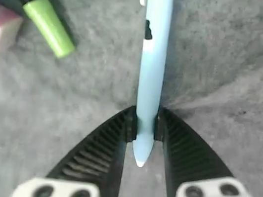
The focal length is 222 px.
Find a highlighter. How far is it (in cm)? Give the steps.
Pixel: (48, 26)
Edge pixels: (35, 24), (55, 11)
Apparent size = sqrt((55 - 35)**2 + (24 - 11)**2) = 24 px
Physical size ~ 1.1 cm
Distance from the camera = focal length * physical size / apparent size = 222 * 1.1 / 24 = 10.2 cm
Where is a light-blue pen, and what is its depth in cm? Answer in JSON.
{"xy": [155, 43], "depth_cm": 10.1}
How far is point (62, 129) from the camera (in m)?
0.13
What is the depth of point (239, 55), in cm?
11.2
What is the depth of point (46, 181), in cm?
7.3
